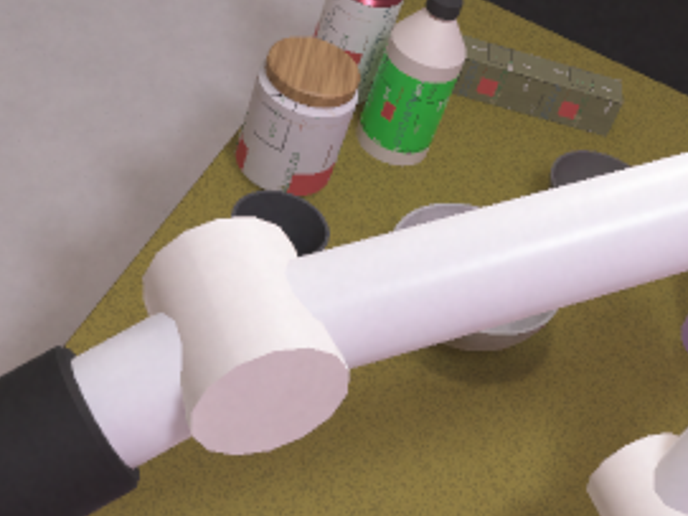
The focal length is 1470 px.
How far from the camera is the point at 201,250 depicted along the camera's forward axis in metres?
0.652

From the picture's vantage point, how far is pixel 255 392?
2.069 feet

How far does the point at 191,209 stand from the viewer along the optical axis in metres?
1.209

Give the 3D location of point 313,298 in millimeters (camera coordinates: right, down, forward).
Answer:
(-13, 18, 643)

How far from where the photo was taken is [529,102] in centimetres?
142.0

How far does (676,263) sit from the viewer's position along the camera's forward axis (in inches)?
26.68

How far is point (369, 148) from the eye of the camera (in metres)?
1.319

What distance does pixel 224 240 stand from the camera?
2.143ft

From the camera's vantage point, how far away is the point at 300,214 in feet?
3.749
